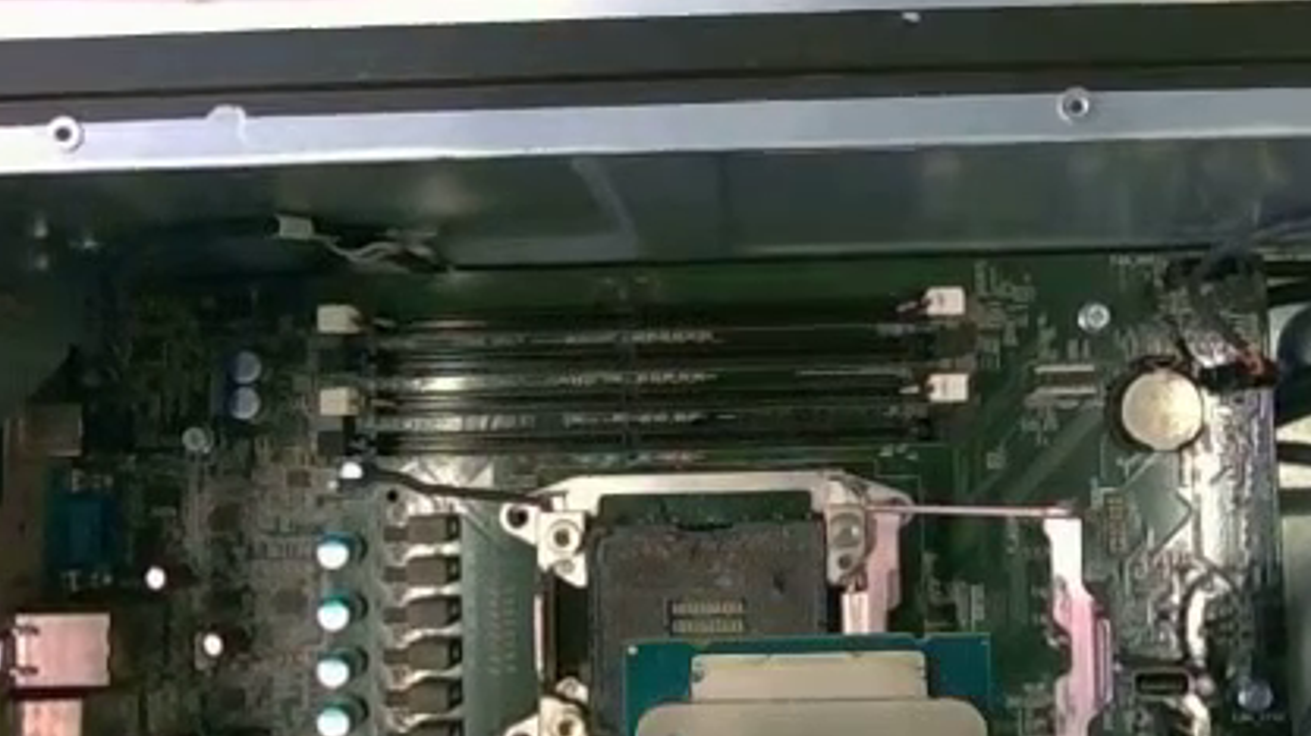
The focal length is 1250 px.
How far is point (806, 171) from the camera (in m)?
0.23
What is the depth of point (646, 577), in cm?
30.8
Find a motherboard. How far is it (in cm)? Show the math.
Pixel: (366, 523)
Opposite edges: (6, 622), (1282, 599)
Size in pixels = sqrt((1282 - 6)**2 + (622 - 599)**2) = 1276 px
Physical size ~ 30.4 cm
Distance = focal length * physical size / size in pixels = 1250 * 30.4 / 1276 = 29.8 cm
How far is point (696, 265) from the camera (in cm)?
31.7
